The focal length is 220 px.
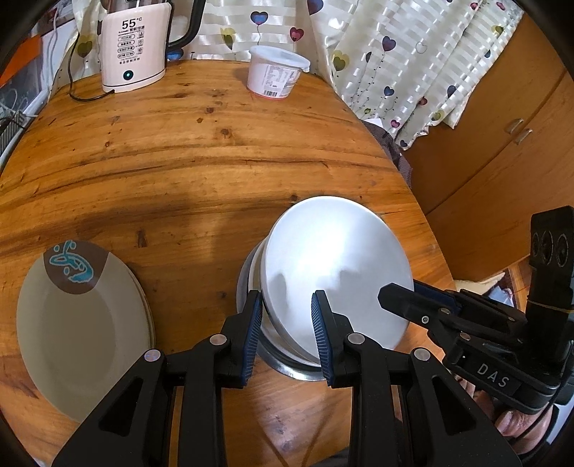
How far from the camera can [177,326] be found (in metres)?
0.159

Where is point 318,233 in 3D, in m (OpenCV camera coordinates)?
(0.023, -0.005, 0.157)

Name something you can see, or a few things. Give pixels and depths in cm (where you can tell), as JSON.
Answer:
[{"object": "round wooden table", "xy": [179, 162], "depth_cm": 23.1}, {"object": "pink-white kettle", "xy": [133, 47]}, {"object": "white lidded tub", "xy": [274, 75], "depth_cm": 31.2}, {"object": "metal bowl", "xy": [287, 370], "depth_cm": 13.3}, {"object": "wooden cabinet", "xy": [505, 153]}, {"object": "white bowl", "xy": [337, 252], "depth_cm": 16.9}]

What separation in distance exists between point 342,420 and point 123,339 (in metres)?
0.208

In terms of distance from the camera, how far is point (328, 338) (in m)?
0.080

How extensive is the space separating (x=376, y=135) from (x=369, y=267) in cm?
73.9

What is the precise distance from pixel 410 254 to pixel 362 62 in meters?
0.612

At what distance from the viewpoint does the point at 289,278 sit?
145mm

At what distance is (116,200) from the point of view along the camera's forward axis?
0.602 ft

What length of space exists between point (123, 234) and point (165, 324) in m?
0.097

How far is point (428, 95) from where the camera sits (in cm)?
60.7

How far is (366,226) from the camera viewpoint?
16.1 cm

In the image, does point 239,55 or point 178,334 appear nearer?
point 178,334

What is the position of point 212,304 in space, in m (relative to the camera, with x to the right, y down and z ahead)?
(-0.063, 0.055, 0.178)

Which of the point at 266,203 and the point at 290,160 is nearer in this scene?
the point at 266,203

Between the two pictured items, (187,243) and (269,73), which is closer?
(187,243)

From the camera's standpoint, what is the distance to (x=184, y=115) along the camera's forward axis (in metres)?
0.270

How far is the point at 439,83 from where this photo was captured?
0.535 meters
